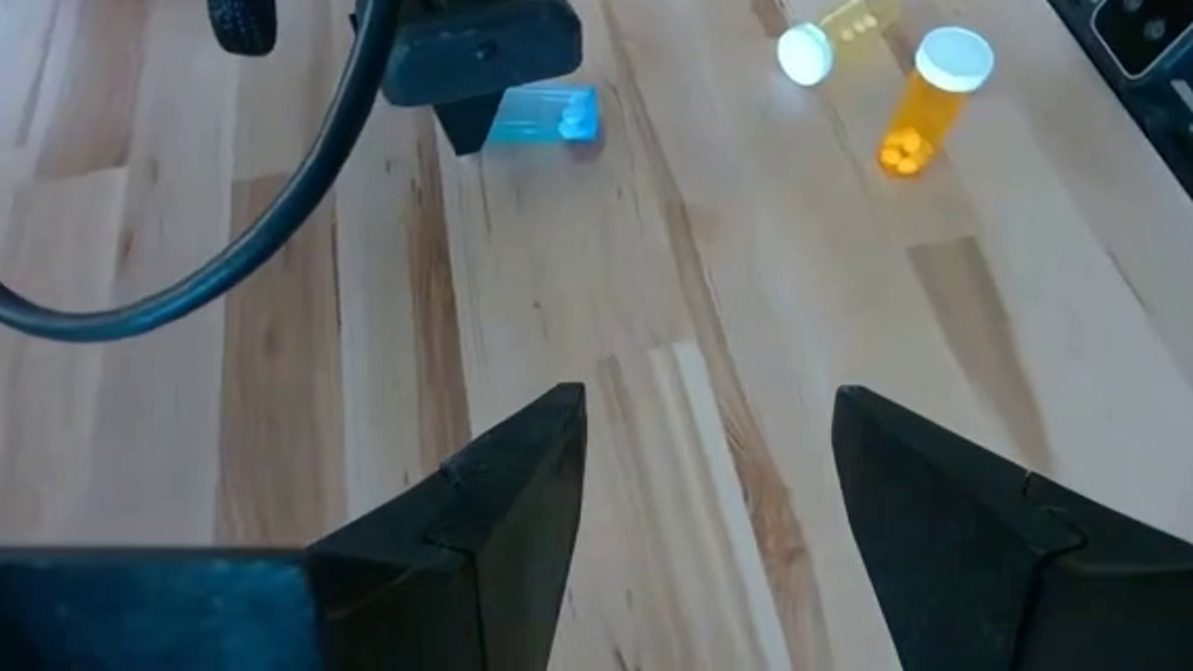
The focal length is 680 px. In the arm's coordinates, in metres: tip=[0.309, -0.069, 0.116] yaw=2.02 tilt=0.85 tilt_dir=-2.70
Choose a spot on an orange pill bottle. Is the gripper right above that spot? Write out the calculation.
Orange pill bottle: at (955, 55)
Going straight down, the gripper lands at: (690, 550)
Offset right in the image: about 0.098 m
Offset up in the image: about 0.162 m
Image right, in the arm's axes = (cos(yaw), sin(yaw)) = (cos(2.02), sin(2.02)) = (-0.434, 0.901)
Image up, in the arm's axes = (-sin(yaw), cos(yaw)) = (-0.901, -0.434)
Move = offset right * image right + offset up * image up = 0.098 * (-0.434, 0.901) + 0.162 * (-0.901, -0.434) = (-0.188, 0.018) m
Goal = tip + move = (0.309, -0.069) + (-0.188, 0.018) = (0.121, -0.051) m
Length of the move = sqrt((-0.188)^2 + 0.018^2) = 0.189 m
Lined up (within 0.02 m)? 0.189 >= 0.02, so no
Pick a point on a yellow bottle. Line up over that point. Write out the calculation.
Yellow bottle: at (868, 13)
Going straight down, the gripper lands at: (690, 550)
Offset right in the image: about 0.089 m
Offset up in the image: about 0.242 m
Image right, in the arm's axes = (cos(yaw), sin(yaw)) = (cos(2.02), sin(2.02)) = (-0.434, 0.901)
Image up, in the arm's axes = (-sin(yaw), cos(yaw)) = (-0.901, -0.434)
Move = offset right * image right + offset up * image up = 0.089 * (-0.434, 0.901) + 0.242 * (-0.901, -0.434) = (-0.257, -0.025) m
Goal = tip + move = (0.309, -0.069) + (-0.257, -0.025) = (0.052, -0.094) m
Length of the move = sqrt((-0.257)^2 + (-0.025)^2) = 0.258 m
Already lined up (within 0.02 m)? 0.258 >= 0.02, so no
